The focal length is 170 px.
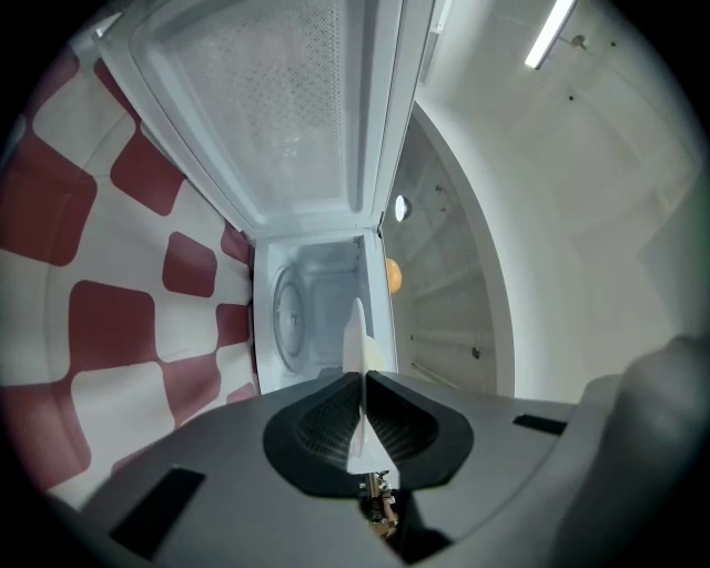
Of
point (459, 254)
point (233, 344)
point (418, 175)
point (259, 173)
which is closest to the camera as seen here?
point (259, 173)

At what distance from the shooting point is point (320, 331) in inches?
20.02

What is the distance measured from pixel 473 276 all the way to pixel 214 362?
11.036 feet

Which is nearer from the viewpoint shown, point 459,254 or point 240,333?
point 240,333

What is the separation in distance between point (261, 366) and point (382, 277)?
0.258m

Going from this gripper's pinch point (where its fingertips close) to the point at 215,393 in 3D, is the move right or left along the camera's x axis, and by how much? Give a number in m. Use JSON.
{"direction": "left", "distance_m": 0.195}

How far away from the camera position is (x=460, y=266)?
293.0cm

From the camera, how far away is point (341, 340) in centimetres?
50.4

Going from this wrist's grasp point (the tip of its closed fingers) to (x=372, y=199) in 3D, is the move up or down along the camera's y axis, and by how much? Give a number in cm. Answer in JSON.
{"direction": "up", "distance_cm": 17.7}

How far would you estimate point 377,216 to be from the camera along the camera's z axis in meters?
0.257

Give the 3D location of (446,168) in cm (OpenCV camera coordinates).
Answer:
(98.3, -130.7, 148.4)

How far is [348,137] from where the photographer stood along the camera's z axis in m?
0.136

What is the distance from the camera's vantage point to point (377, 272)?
28.5cm

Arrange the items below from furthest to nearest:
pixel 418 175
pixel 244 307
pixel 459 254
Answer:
pixel 418 175
pixel 459 254
pixel 244 307

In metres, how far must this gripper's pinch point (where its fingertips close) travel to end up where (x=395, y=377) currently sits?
0.022

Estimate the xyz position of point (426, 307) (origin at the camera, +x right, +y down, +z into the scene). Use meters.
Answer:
(1.866, 0.567, 4.282)

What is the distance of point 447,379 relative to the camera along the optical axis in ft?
11.024

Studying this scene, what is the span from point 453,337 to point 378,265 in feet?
12.348

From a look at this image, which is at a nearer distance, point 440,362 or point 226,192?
point 226,192

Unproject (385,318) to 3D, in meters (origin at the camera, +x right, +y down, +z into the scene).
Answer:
(0.047, 0.053, 0.271)

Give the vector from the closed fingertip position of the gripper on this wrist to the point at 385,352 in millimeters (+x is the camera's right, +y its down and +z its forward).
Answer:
(39, 54, 152)

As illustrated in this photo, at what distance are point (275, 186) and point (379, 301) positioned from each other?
0.229m

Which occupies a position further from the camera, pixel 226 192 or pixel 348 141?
pixel 226 192

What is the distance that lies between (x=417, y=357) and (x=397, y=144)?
548.9 centimetres

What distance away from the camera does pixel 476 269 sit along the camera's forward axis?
8.368 ft

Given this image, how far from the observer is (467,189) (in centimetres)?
128.3

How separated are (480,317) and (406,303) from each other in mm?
2726
